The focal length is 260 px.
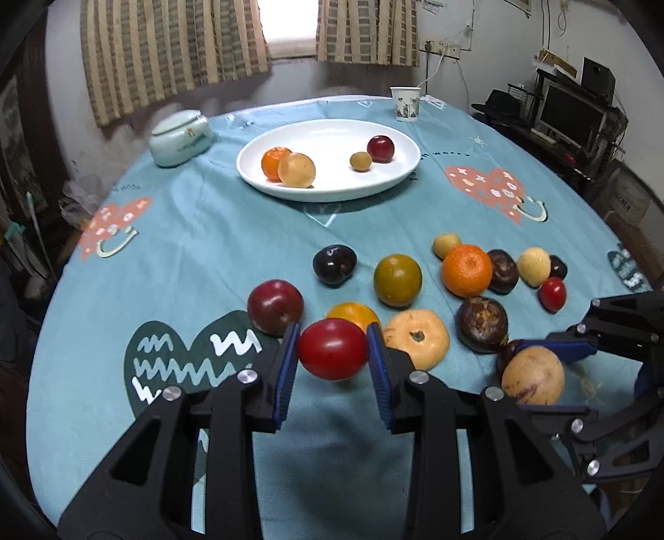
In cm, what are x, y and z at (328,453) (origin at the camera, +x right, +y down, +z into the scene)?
(-0.2, 11.2, 12.0)

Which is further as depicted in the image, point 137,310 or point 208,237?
point 208,237

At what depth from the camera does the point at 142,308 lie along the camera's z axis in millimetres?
187

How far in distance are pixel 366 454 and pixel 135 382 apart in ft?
0.587

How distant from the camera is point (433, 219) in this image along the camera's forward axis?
26.1cm

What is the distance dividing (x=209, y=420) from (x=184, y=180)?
0.387 metres

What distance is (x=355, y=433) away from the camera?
5.09 inches

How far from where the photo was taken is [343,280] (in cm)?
20.5

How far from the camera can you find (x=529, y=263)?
19.0cm

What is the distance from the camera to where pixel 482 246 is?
0.236 metres

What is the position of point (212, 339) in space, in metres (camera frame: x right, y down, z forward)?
(-0.091, 0.057, 0.172)

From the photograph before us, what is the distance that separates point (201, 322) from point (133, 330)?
7.6 centimetres

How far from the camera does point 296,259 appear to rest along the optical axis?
228mm

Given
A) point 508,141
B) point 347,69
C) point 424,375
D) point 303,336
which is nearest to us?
point 424,375

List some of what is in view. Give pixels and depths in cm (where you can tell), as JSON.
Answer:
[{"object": "lidded ceramic jar", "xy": [179, 137], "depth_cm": 36.1}, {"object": "teal cloth", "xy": [199, 232], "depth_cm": 25.6}, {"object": "orange", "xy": [466, 270], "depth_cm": 18.2}, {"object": "white oval plate", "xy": [332, 182]}, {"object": "red tomato", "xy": [332, 348], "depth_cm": 10.1}, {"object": "monitor", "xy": [572, 114]}]

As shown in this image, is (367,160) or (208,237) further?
(367,160)

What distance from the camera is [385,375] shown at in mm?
79

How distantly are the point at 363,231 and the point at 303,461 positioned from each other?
20.5cm
